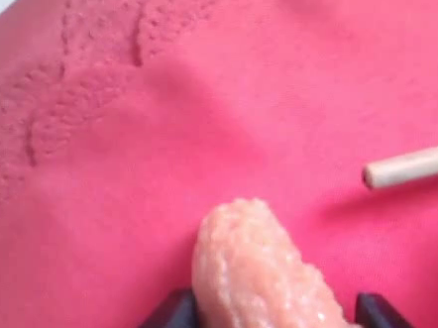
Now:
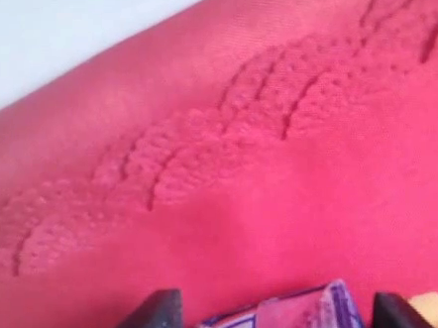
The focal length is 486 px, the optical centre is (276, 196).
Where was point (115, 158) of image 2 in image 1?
out of view
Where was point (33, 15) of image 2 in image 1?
out of view
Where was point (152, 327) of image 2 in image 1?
on the gripper
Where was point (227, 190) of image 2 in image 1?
out of view
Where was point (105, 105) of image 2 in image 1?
out of view
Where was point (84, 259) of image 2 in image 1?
out of view
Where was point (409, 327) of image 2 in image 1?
on the gripper
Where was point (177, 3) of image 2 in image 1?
out of view
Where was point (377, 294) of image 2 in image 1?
on the gripper
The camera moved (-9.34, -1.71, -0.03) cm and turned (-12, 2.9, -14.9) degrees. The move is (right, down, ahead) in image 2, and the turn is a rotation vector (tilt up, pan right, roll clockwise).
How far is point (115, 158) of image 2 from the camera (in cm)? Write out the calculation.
Match in image 1: out of view, so can't triangulate
Estimated depth ≈ 11.8 cm
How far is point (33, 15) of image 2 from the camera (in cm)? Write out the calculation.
Match in image 1: out of view, so can't triangulate
Estimated depth ≈ 12.0 cm
